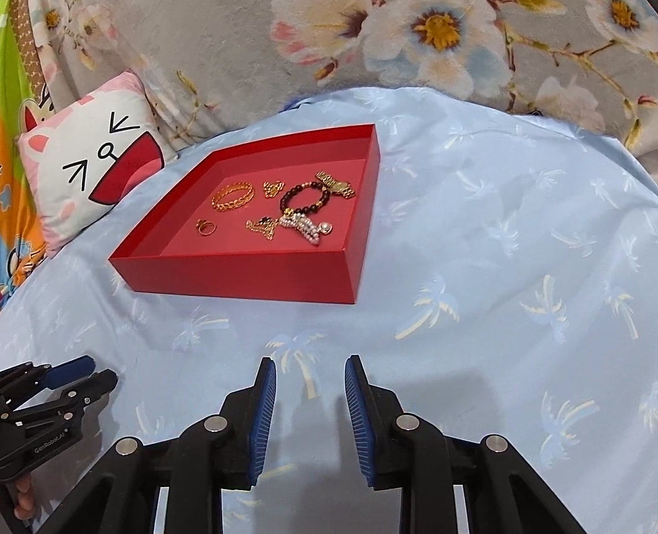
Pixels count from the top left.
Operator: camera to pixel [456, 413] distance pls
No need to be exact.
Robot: 14cm.
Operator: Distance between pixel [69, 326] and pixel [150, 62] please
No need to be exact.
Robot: 57cm.
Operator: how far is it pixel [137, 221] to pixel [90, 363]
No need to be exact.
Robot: 30cm.
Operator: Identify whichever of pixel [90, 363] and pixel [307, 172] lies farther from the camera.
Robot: Pixel [307, 172].
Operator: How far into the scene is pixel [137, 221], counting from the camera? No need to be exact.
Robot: 42cm.
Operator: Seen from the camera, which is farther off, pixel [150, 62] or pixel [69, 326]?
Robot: Pixel [150, 62].
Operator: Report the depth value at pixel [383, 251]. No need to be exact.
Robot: 24cm.
